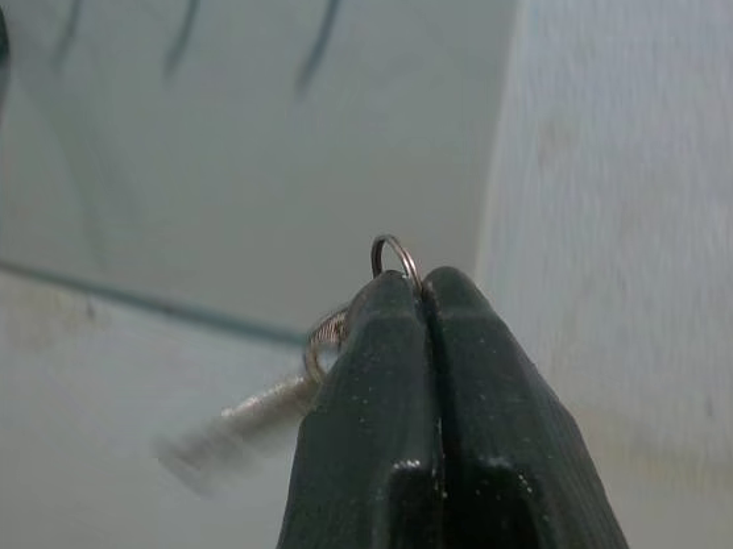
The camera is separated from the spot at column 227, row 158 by 223 millimeters.
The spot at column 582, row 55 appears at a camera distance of 172 millimeters.
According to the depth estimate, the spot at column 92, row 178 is 252 millimeters from the camera.
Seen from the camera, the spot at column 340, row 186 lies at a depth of 210 millimeters.
